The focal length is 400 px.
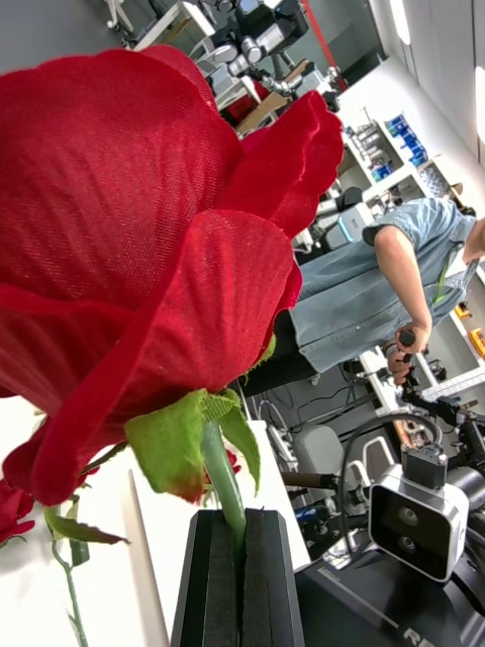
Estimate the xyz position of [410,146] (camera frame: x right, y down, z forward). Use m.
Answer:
(2.345, -2.451, 5.412)

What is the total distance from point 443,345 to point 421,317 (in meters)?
4.395

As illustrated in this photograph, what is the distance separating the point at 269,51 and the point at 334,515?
224.1cm

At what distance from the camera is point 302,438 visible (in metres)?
1.891

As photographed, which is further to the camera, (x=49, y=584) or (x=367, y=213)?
(x=367, y=213)

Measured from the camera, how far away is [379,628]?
0.618 ft

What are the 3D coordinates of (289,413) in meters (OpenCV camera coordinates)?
(0.372, 0.683, 3.002)

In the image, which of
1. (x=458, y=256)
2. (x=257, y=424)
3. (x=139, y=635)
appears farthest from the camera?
(x=458, y=256)

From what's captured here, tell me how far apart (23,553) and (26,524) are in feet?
0.257

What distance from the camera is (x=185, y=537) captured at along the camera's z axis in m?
0.629

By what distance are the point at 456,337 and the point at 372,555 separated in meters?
5.412

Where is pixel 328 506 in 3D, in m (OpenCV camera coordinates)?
(0.238, 0.493, 1.059)

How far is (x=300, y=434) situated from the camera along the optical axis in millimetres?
1945

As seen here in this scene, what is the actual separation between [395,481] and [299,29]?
2.425 metres

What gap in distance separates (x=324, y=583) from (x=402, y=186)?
609.5 cm

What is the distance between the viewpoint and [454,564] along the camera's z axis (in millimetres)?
191

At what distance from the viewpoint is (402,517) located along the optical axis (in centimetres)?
19.5

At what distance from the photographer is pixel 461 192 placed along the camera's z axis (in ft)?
16.601

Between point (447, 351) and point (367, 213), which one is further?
point (447, 351)

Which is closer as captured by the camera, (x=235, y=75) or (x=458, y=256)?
(x=458, y=256)

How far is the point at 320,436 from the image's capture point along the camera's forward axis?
2.015m

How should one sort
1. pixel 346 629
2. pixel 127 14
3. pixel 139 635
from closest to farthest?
pixel 346 629
pixel 139 635
pixel 127 14

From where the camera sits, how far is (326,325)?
137.2 centimetres
